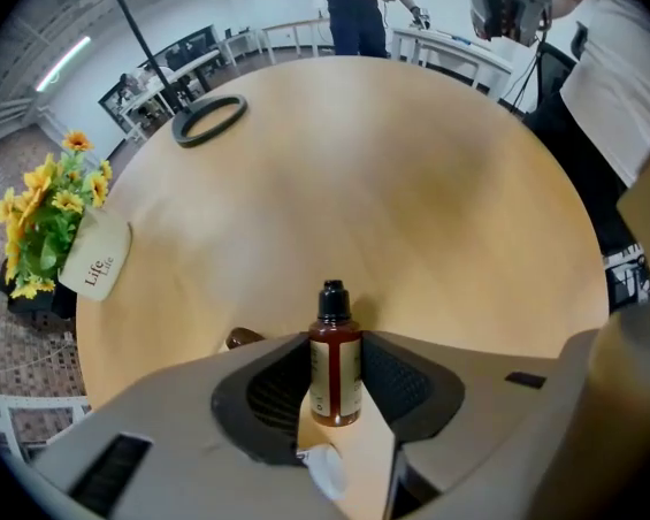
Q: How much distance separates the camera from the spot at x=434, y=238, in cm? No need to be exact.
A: Looks like 13 cm.
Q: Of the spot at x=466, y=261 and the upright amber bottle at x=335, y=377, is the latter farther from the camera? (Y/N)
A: N
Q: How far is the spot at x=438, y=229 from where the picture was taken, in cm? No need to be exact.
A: Around 13 cm.
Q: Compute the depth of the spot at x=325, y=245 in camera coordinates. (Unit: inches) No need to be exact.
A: I'd estimate 5 in.
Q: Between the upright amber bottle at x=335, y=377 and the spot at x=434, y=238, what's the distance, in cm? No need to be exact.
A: Straight line: 13 cm.
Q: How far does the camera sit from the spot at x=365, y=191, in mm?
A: Depth: 150 mm.
